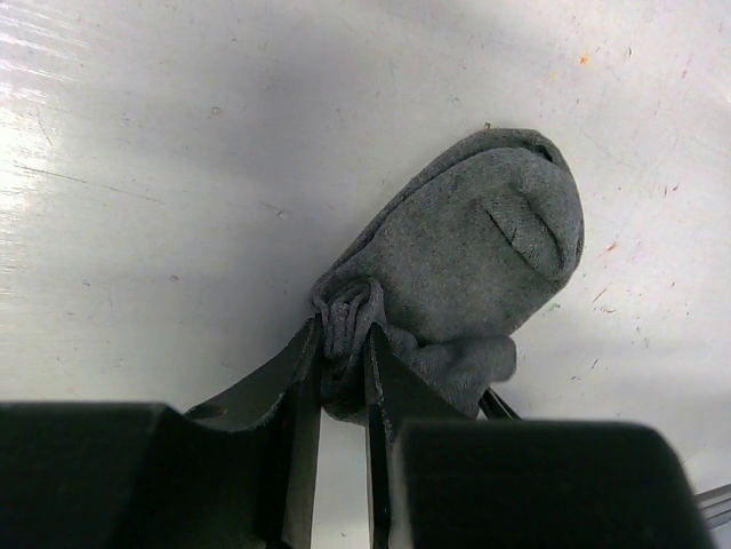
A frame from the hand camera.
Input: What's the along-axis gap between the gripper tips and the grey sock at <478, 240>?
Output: 3.2 centimeters from the fingertips.
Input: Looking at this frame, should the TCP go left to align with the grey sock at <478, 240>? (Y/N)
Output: N
